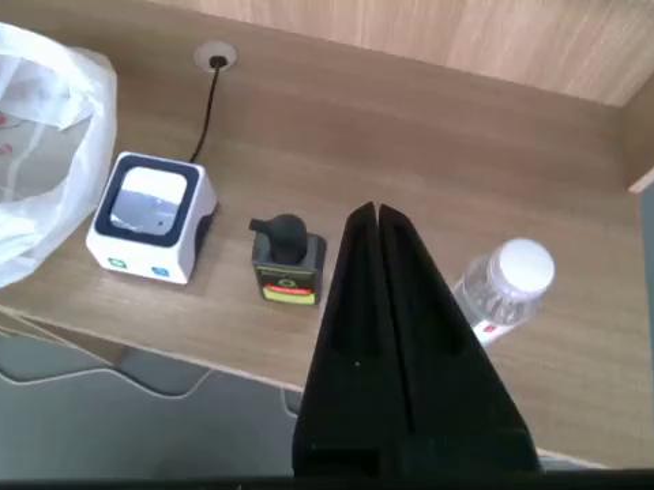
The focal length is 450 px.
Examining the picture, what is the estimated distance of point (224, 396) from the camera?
1.025 metres

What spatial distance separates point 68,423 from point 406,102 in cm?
98.6

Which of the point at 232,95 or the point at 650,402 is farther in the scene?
the point at 232,95

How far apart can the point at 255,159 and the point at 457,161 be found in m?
0.252

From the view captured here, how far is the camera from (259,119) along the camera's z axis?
0.565 m

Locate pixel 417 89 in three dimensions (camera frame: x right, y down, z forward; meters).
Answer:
(0.125, -0.216, 0.607)

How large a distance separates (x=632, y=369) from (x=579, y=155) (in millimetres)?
276

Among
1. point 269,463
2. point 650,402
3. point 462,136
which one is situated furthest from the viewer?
point 269,463

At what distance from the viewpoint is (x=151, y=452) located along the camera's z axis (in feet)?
3.194

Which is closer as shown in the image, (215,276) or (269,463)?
(215,276)

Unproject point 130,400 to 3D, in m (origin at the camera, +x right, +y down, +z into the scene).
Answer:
(-0.450, 0.357, 1.016)

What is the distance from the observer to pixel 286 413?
3.348 feet

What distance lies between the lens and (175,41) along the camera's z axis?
0.618 m

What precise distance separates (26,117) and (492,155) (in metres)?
0.571

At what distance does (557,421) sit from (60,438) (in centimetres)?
101.2

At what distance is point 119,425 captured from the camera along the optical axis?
0.994 m

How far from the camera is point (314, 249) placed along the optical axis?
0.405m

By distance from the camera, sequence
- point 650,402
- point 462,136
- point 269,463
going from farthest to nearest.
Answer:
point 269,463, point 462,136, point 650,402

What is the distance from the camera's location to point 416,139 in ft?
1.865

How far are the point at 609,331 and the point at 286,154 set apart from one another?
1.368 ft

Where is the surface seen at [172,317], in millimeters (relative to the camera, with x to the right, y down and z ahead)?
(-156, 74, 449)

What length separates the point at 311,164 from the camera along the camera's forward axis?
541mm

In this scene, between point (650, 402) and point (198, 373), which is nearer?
point (650, 402)
